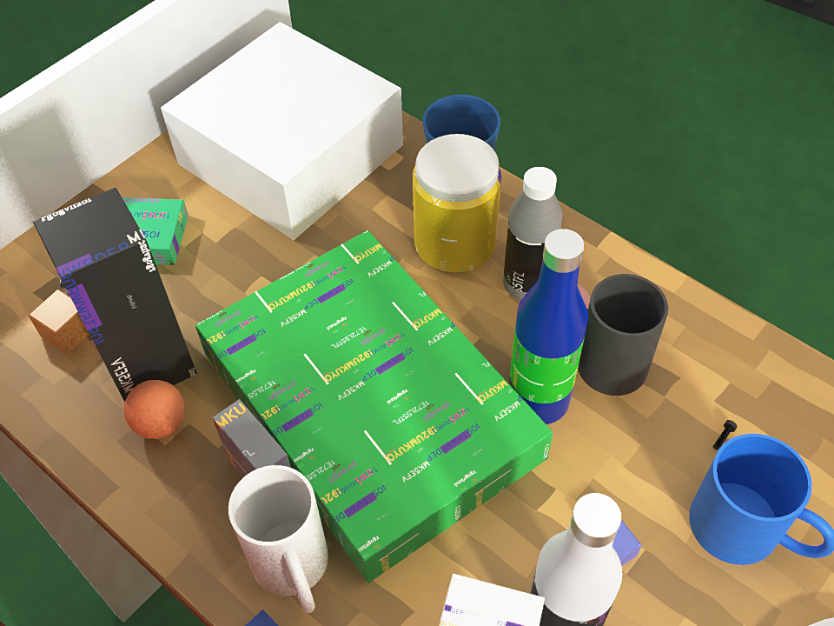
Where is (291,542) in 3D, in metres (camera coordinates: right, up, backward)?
(-0.096, -0.175, -0.738)

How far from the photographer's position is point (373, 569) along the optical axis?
811 millimetres

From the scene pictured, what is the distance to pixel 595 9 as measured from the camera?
8.974 feet

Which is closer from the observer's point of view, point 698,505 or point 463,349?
point 698,505

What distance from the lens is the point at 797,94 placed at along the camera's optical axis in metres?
2.516

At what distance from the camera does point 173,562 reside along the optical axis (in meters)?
0.841

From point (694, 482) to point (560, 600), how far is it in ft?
0.847

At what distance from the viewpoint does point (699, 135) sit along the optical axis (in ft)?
7.989

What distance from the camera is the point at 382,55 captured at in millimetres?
2635

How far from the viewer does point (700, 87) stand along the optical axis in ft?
8.327

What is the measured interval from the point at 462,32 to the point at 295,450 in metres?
2.063

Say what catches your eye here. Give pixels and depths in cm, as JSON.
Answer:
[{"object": "bottle", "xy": [551, 329], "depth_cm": 79.4}, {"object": "box", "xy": [117, 290], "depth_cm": 81.0}]

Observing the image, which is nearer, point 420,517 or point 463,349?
point 420,517

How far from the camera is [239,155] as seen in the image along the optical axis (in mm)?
1005

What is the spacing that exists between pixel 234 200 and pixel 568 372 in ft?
1.475

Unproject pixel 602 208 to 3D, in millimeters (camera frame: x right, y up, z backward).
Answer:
(441, 249, -2298)

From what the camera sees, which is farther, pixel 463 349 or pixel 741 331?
pixel 741 331

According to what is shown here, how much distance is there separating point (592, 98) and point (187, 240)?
169.8cm
